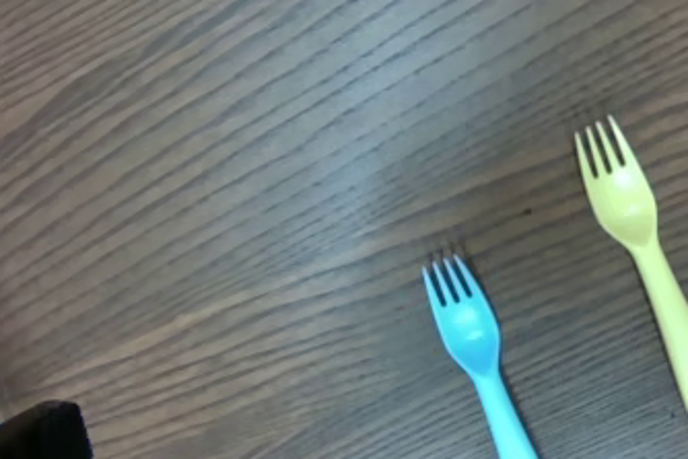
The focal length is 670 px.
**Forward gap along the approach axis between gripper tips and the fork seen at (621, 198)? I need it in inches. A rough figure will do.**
It's 7 inches.

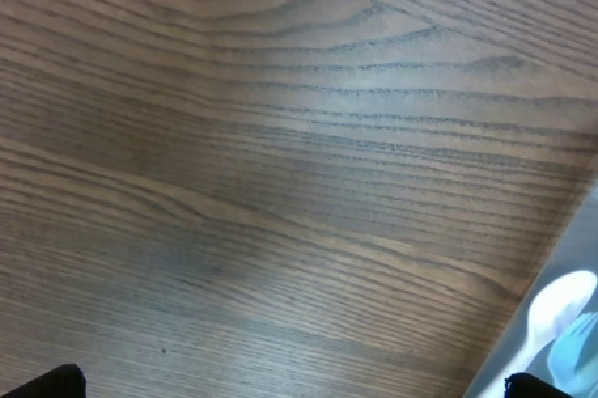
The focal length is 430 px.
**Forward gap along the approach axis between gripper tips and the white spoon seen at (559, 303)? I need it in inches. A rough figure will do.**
It's 6 inches.

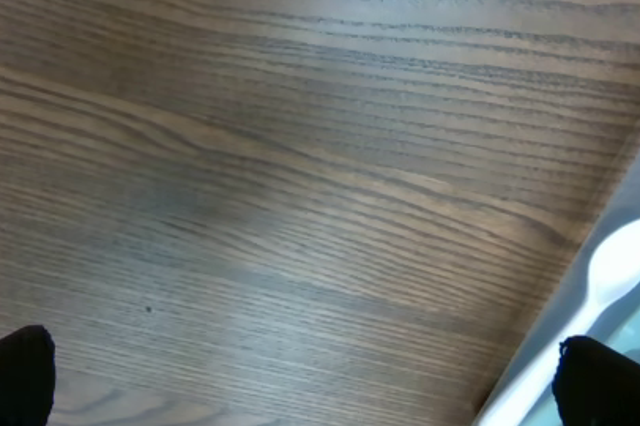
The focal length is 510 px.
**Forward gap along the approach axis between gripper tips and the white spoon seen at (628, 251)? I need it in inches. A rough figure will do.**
It's 6 inches.

